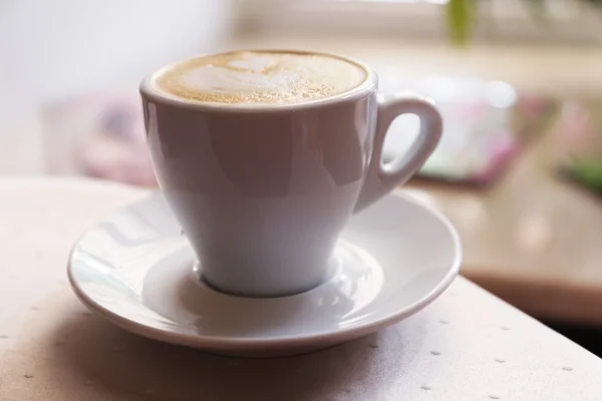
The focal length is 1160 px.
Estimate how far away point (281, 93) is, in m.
0.441
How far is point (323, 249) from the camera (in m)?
0.467
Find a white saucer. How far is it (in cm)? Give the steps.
Location: (291, 325)
Edge pixels: (74, 289), (457, 274)
Apparent span = sqrt((457 - 74)**2 + (289 - 274)**2) = 383 px
Real span ~ 15.2 cm
Distance from the camera = focal length * real span / apparent span = 1160 * 15.2 / 383 = 46.0 cm
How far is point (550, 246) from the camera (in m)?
0.677
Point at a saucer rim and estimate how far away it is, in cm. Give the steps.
Location: (284, 339)
Edge pixels: (85, 306), (449, 285)
Apparent span = sqrt((449 - 85)**2 + (306 - 285)**2) = 365 px
Real span ~ 12.8 cm
Distance from the camera = focal length * real span / apparent span = 1160 * 12.8 / 365 = 40.7 cm
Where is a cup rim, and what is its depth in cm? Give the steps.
Location: (260, 106)
Edge pixels: (141, 94), (376, 84)
Apparent span = sqrt((376 - 141)**2 + (94 - 84)**2) = 235 px
Real span ~ 8.9 cm
Distance from the camera = focal length * real span / apparent span = 1160 * 8.9 / 235 = 43.9 cm
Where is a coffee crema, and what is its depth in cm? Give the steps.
Location: (261, 78)
Edge pixels: (153, 80), (365, 74)
Apparent span = sqrt((365 - 153)**2 + (80 - 74)**2) = 212 px
Real span ~ 8.5 cm
Distance from the camera = focal length * real span / apparent span = 1160 * 8.5 / 212 = 46.5 cm
